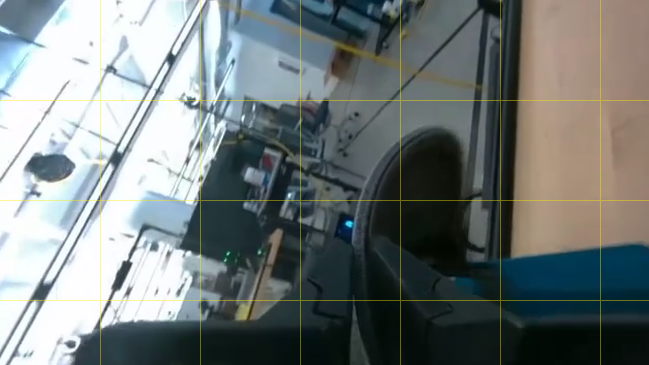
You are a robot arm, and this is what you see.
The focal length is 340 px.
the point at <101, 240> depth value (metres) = 2.83
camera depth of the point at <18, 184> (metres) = 2.69
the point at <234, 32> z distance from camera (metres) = 4.68
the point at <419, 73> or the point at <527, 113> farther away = point at <419, 73>
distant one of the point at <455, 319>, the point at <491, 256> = point at <491, 256>
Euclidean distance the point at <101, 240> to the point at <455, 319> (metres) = 3.41
